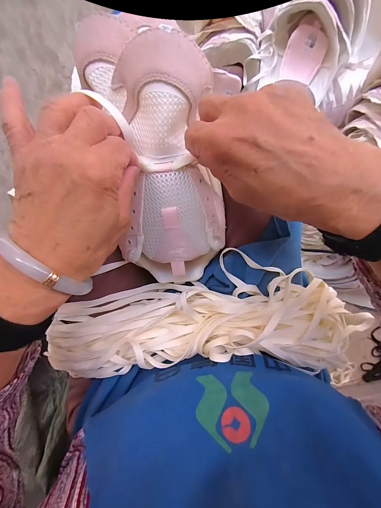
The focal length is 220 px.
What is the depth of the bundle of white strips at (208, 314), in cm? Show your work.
Opposite edges: (51, 324), (373, 318)
Actual size: about 38.7 cm
Size in the image = sqrt((373 - 51)^2 + (324 - 318)^2) = 322 px
Distance = focal length * actual size / size in the image = 220 * 38.7 / 322 = 26.4 cm
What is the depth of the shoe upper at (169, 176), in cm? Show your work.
Opposite edges: (160, 26), (175, 280)
Actual size: about 25.7 cm
Size in the image = sqrt((175 - 160)^2 + (280 - 26)^2) = 254 px
Distance = focal length * actual size / size in the image = 220 * 25.7 / 254 = 22.3 cm
